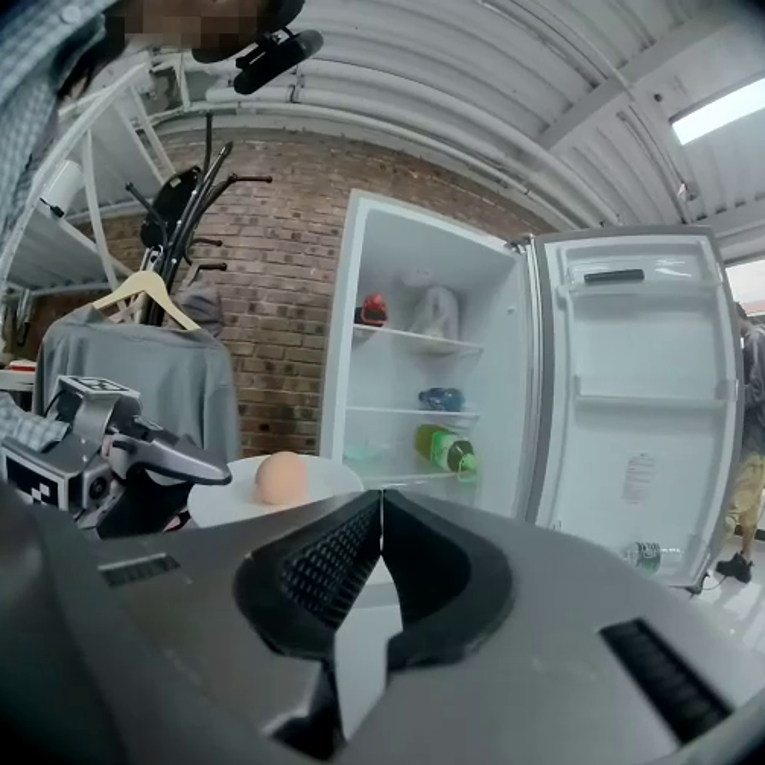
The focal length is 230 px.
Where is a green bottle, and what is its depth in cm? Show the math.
Position in the image: (444, 447)
Endpoints: (439, 465), (457, 433)
Span in pixels = sqrt((457 - 439)^2 + (465 - 433)^2) = 37 px
Actual span: about 10.4 cm
Distance from the camera = focal length * actual span / span in pixels = 230 * 10.4 / 37 = 64.6 cm
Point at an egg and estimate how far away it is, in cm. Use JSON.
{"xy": [282, 475], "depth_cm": 17.3}
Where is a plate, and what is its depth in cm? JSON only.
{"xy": [227, 504], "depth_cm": 15.1}
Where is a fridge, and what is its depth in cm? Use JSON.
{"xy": [592, 353], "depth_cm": 37.4}
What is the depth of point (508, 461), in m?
0.531
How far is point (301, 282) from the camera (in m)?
0.904
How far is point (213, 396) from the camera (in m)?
0.408
